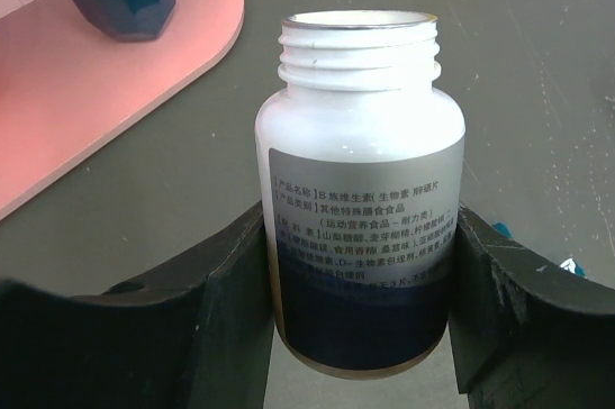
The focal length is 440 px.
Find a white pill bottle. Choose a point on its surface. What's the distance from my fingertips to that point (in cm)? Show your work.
Where the fingertips would meet: pixel (361, 205), depth: about 14.9 cm
White pill bottle: pixel (359, 142), depth: about 8.8 cm
Forward = object depth - fingertip depth = 8.8 - 14.9 = -6.1 cm
Right of the fingertips: about -0.1 cm
Down from the fingertips: about -2.1 cm
Total distance = sqrt(forward^2 + right^2 + down^2) = sqrt((-6.1)^2 + (-0.1)^2 + (-2.1)^2) = 6.5 cm
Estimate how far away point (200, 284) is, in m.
0.07
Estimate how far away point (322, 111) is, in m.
0.09
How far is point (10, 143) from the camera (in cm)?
33.5
